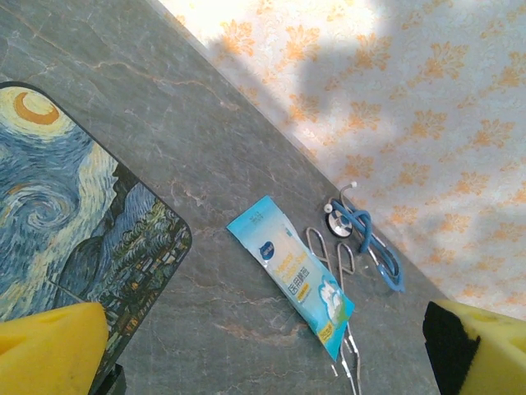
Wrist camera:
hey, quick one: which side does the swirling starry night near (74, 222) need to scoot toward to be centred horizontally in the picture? Right
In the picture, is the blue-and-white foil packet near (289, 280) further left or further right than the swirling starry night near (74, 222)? Right
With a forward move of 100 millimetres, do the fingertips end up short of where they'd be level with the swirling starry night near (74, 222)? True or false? False
